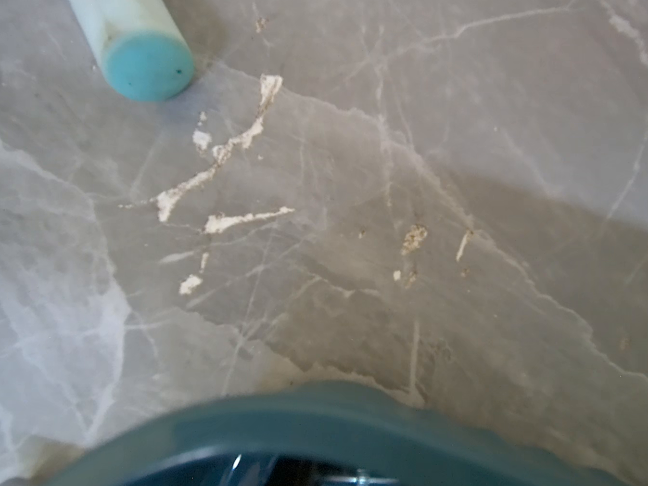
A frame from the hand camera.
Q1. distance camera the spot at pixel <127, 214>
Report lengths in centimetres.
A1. 11.4 cm.

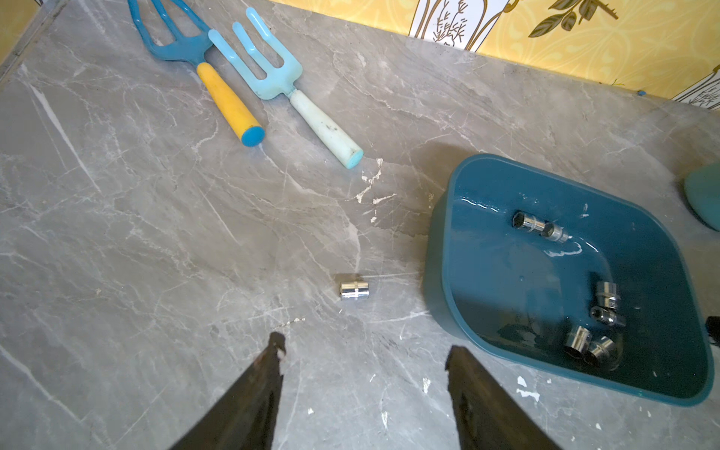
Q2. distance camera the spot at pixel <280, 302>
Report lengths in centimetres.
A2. 21.8 cm.

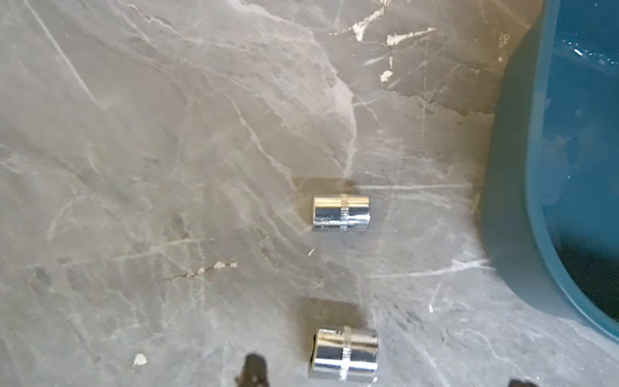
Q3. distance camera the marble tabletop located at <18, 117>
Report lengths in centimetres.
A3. 20.2 cm.

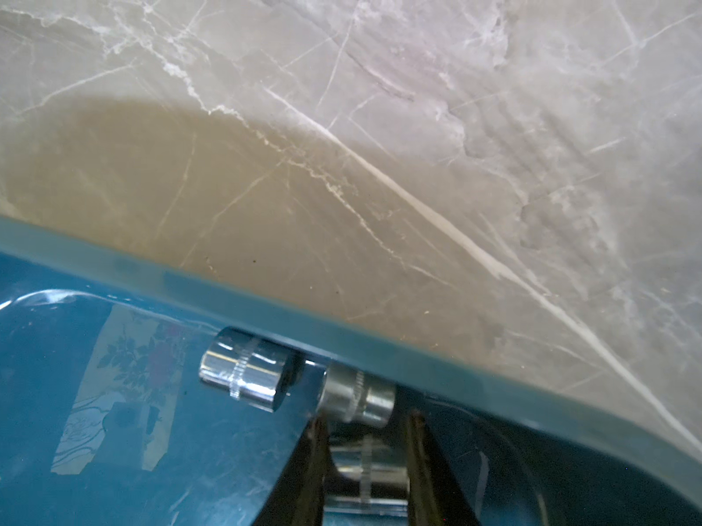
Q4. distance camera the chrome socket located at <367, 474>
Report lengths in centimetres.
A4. 8.3 cm.

